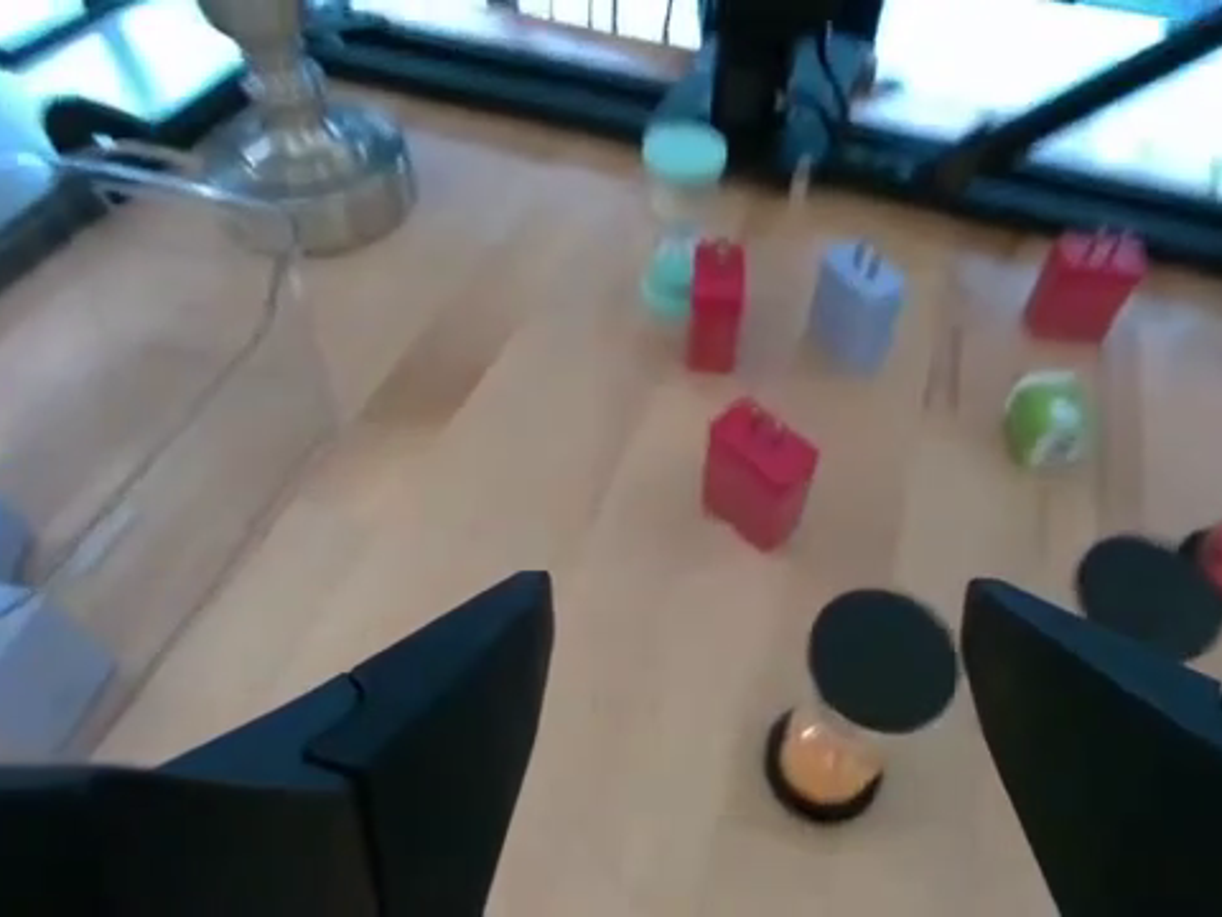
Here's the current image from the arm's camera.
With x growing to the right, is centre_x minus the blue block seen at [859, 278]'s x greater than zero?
no
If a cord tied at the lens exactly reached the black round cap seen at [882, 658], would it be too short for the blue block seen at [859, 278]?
yes
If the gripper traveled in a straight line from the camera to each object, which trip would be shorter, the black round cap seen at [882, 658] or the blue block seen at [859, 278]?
the black round cap
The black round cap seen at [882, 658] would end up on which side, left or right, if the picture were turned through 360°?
right
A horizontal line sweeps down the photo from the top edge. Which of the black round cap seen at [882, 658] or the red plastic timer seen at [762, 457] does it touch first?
the red plastic timer
